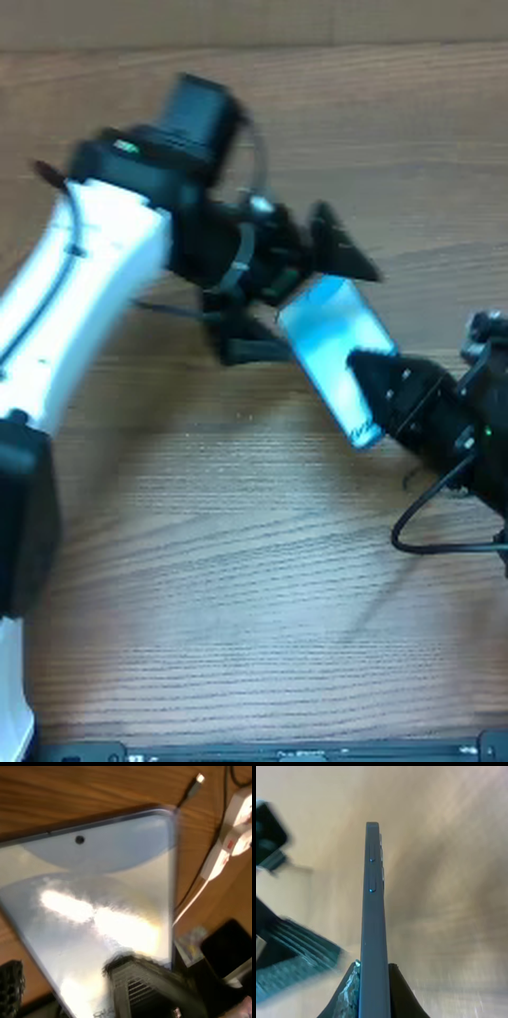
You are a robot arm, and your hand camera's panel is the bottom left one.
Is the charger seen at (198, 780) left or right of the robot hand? right
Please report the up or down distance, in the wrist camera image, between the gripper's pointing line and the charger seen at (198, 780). up: 7.4 centimetres
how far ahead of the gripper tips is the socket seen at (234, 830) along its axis 34.7 centimetres
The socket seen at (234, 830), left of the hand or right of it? right
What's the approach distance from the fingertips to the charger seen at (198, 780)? 25.6 centimetres
